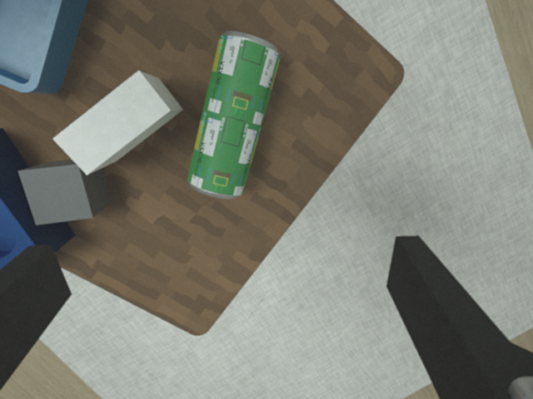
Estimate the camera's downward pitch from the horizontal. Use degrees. Roughly 73 degrees.
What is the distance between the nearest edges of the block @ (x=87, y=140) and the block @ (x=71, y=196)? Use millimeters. Roughly 8 mm.
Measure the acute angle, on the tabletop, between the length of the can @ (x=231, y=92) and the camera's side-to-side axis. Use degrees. Roughly 74 degrees.
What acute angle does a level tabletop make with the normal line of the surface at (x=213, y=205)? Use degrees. Roughly 90 degrees.
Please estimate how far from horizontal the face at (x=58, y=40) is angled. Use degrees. Roughly 90 degrees.
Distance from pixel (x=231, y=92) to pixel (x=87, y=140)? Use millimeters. Roughly 115 mm.
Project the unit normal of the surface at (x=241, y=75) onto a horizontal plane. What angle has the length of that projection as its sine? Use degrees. Roughly 5 degrees.
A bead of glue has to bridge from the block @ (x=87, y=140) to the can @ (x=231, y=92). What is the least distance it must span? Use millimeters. Roughly 20 mm.
